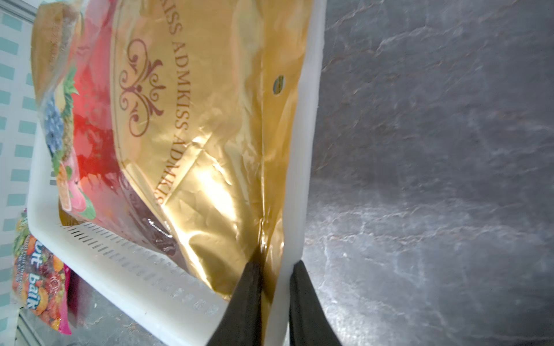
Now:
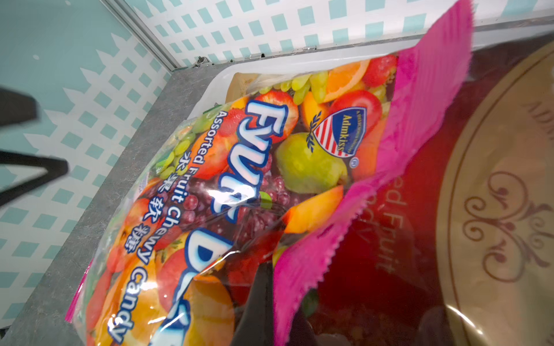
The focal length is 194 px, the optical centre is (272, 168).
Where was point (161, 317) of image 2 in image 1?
out of view
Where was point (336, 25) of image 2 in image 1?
out of view
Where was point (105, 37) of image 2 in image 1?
out of view
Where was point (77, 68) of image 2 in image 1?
out of view
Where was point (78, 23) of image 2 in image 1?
out of view
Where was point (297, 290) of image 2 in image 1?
moved
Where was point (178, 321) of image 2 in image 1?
out of view
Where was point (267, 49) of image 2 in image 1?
out of view
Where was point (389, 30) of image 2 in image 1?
out of view
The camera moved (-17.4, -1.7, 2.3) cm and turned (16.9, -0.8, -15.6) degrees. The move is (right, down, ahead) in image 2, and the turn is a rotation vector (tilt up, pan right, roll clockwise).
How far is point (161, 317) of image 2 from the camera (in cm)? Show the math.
Same point in image 1: out of view, so can't triangulate
Depth by eye ≈ 10.2 cm
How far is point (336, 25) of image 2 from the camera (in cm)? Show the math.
Same point in image 1: out of view, so can't triangulate
Depth by eye ≈ 37.5 cm
